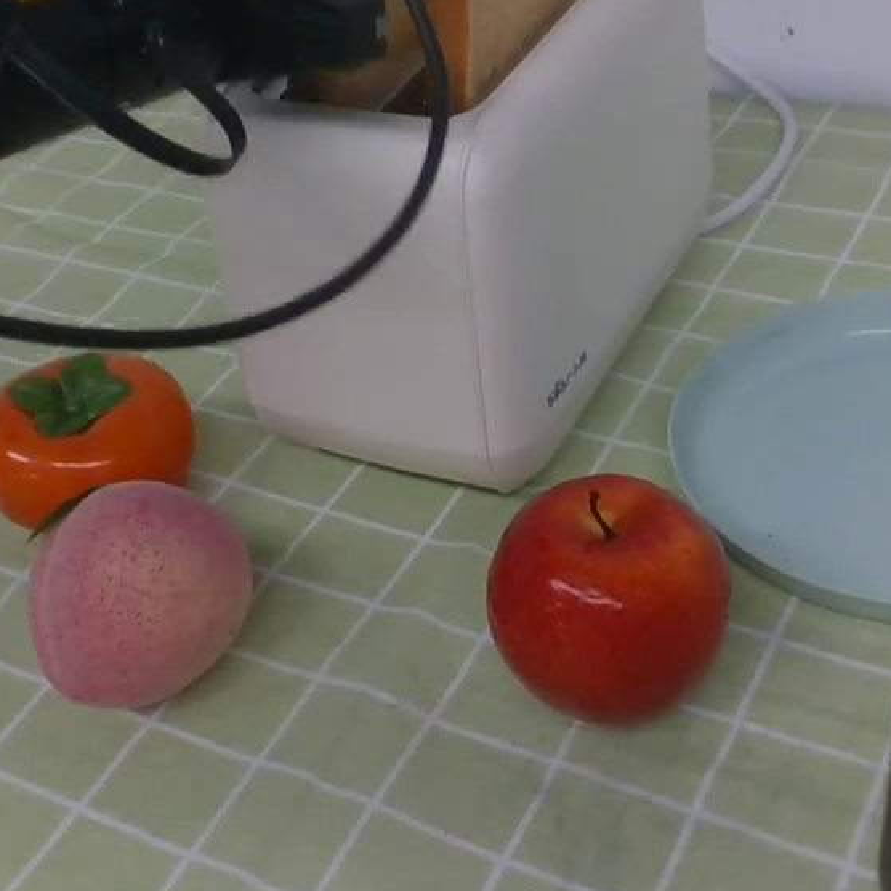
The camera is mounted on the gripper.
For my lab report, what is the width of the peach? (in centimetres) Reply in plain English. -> 7.6 centimeters or so.
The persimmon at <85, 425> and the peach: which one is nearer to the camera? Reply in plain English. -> It's the peach.
